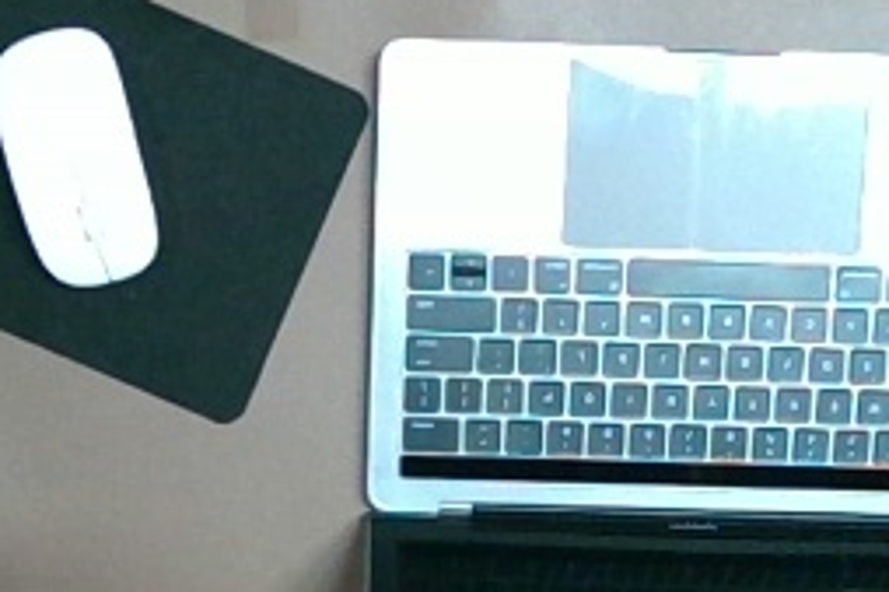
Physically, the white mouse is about 11.2 cm in length.
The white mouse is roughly 5.5 cm across.
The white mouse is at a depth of 59.2 cm.
